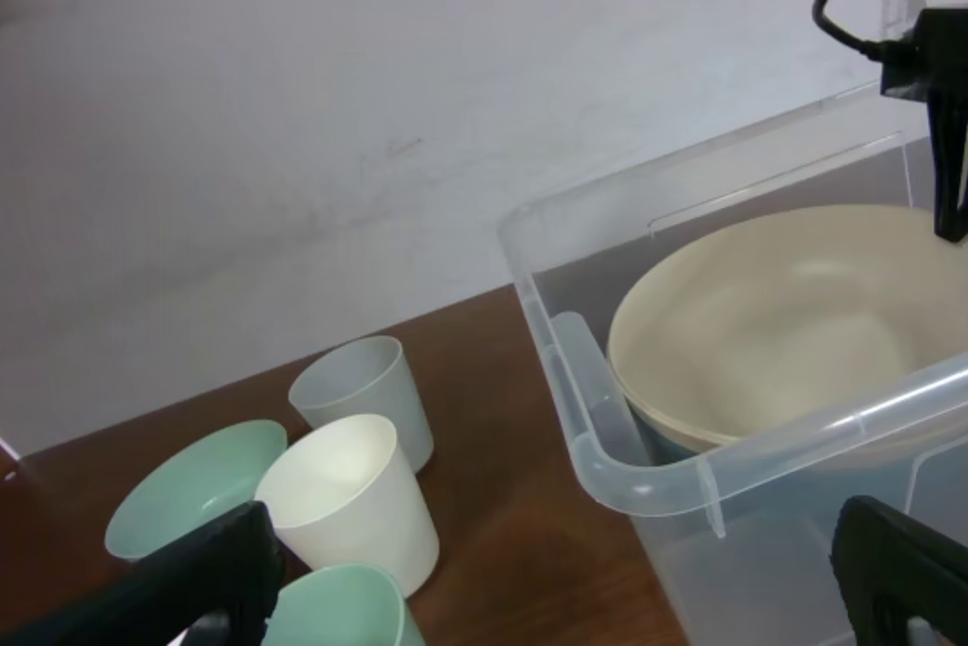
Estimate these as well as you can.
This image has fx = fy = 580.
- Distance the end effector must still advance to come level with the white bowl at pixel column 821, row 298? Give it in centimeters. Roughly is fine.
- 27 centimeters.
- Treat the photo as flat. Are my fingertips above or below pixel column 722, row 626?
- Above.
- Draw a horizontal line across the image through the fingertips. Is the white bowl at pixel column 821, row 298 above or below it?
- Above.
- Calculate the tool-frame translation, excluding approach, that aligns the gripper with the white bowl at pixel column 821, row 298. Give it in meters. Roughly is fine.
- 0.16 meters right; 0.08 meters down.
